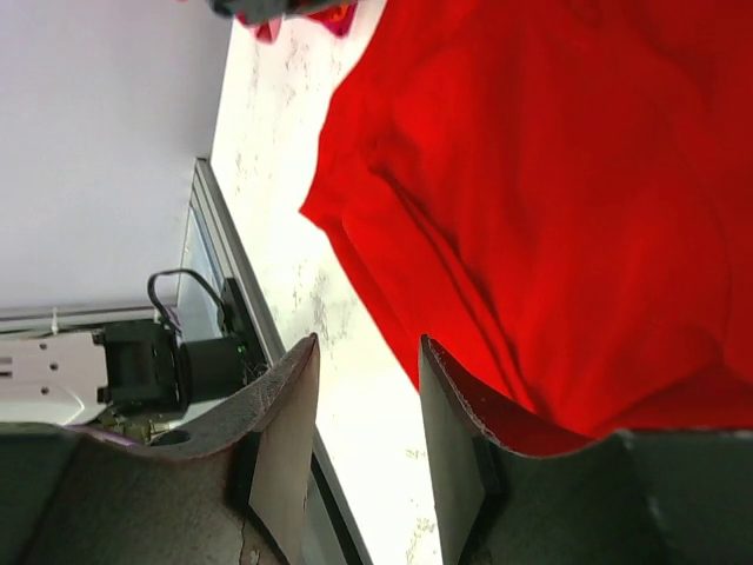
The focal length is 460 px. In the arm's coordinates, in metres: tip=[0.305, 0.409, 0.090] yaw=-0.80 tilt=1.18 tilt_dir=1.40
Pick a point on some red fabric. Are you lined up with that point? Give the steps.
Red fabric: at (532, 197)
Going straight down, the gripper lands at: (510, 330)
Gap right in the image ≈ 0.014 m
Gap up in the image ≈ 0.053 m
Image right, in the arm's axes = (cos(yaw), sin(yaw)) = (cos(-0.80), sin(-0.80)) = (0.697, -0.717)
Image up, in the arm's axes = (-sin(yaw), cos(yaw)) = (0.717, 0.697)
Move = gap right × image right + gap up × image up = 0.014 × (0.697, -0.717) + 0.053 × (0.717, 0.697) = (0.048, 0.027) m
New position = tip + move = (0.305, 0.409) + (0.048, 0.027) = (0.353, 0.436) m
Length of the move = √(0.048² + 0.027²) = 0.055 m
Lined up (within 0.02 m)? 0.055 ≥ 0.02, so no
